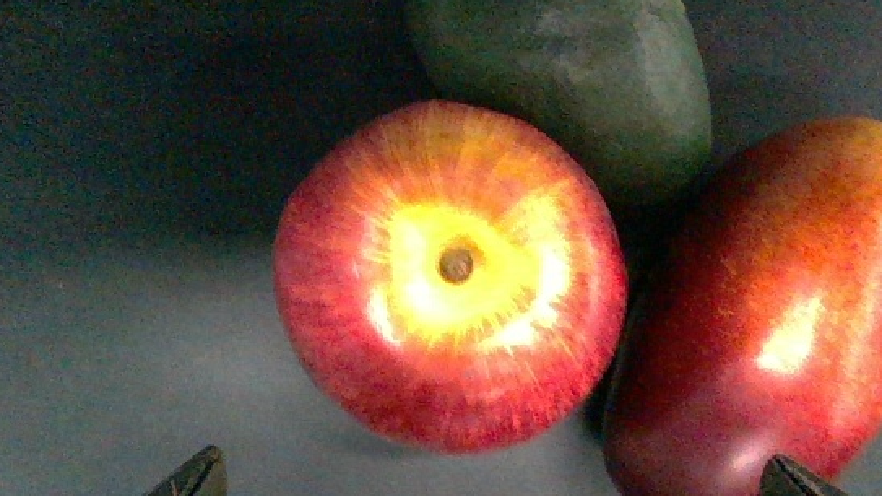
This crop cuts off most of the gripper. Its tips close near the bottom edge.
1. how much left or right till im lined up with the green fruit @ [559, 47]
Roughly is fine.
Right 17 mm.
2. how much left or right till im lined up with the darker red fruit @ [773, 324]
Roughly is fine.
Right 66 mm.
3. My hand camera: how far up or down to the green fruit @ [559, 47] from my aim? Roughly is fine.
Up 53 mm.
